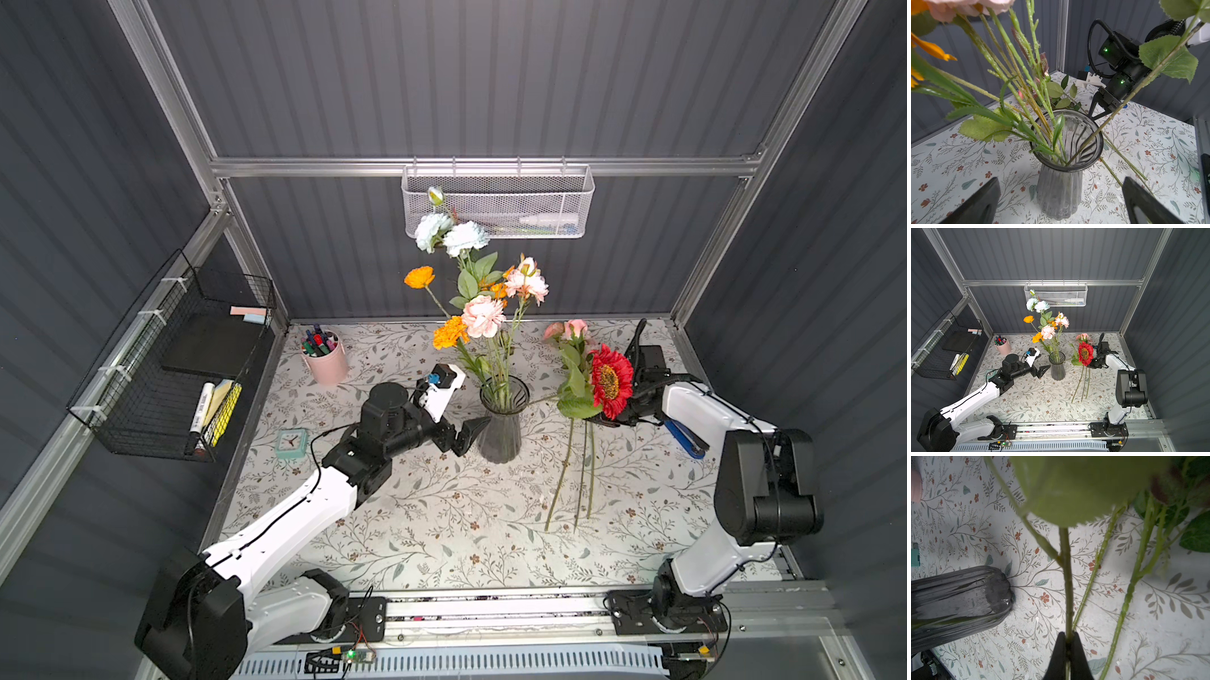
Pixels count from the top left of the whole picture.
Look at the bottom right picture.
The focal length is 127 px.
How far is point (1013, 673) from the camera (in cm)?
24.5
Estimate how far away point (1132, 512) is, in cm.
13.1
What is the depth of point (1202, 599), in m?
0.11
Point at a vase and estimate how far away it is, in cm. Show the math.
Location: (952, 597)
Edge pixels: (937, 575), (957, 639)
Size in the image = sqrt((957 - 937)^2 + (639 - 575)^2) = 67 px
Actual size ≈ 8.7 cm
Distance from the camera = focal length * actual size / size in the image = 127 * 8.7 / 67 = 16.5 cm
